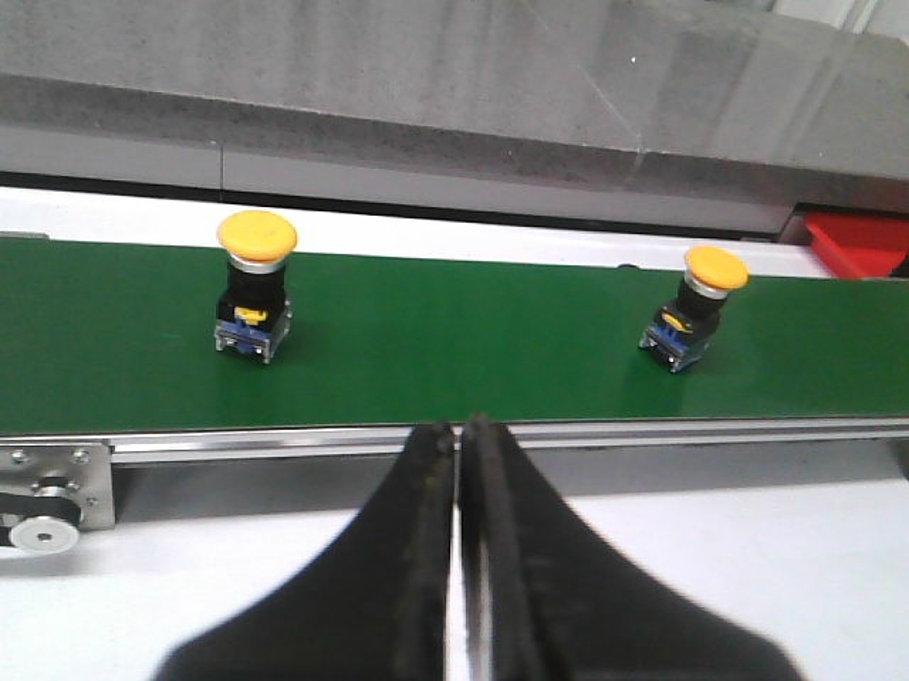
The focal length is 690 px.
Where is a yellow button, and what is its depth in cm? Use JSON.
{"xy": [253, 234], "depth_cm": 33.8}
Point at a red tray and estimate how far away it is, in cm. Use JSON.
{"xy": [857, 247], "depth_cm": 78.4}
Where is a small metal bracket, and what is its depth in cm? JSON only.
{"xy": [30, 461], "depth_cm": 31.7}
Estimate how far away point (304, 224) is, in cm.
60.3
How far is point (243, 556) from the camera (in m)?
0.365
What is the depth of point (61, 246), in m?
0.414
